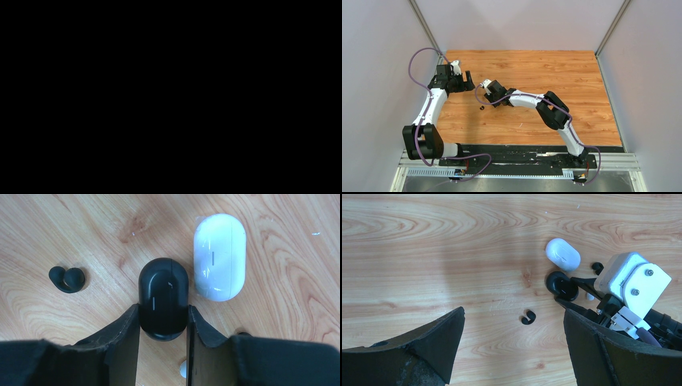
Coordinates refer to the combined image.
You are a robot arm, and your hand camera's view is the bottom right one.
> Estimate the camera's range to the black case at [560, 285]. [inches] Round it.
about 12 in
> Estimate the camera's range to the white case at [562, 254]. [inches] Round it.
about 11 in
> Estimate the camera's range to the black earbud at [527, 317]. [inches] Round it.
about 12 in
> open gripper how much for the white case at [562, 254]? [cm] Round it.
about 4 cm
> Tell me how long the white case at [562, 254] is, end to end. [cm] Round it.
about 7 cm
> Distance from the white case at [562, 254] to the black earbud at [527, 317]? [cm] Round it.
about 12 cm
